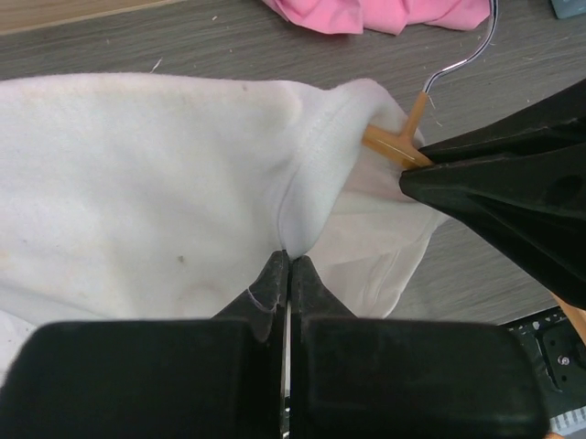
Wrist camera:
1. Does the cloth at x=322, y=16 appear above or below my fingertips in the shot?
above
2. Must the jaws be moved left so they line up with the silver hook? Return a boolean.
false
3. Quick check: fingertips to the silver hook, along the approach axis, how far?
around 31.9 centimeters
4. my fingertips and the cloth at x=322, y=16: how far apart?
around 32.8 centimeters
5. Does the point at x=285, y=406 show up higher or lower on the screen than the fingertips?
lower
